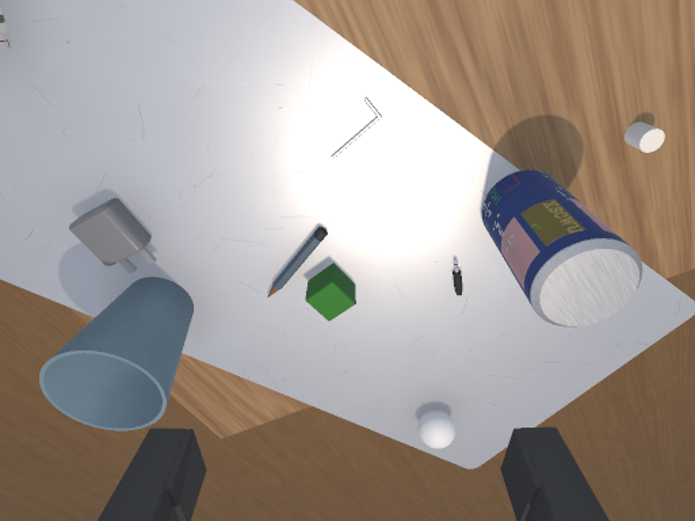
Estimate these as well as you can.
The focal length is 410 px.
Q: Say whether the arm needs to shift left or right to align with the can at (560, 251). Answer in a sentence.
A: With the gripper as reference, the can at (560, 251) sits to the right.
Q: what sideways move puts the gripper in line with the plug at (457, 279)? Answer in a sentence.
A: Taken left-right from the claw, the plug at (457, 279) is located 10 centimeters right.
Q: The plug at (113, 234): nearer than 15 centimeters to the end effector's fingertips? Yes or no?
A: No
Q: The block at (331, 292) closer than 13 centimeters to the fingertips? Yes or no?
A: No
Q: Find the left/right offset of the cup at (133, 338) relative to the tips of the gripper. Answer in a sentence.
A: The sideways correction needed to align the end effector with the cup at (133, 338) is 17 centimeters left.
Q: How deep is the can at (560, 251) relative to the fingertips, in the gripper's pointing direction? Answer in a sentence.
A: Along the gripper's pointing direction, the can at (560, 251) lies ahead of the fingertips by 14 centimeters.
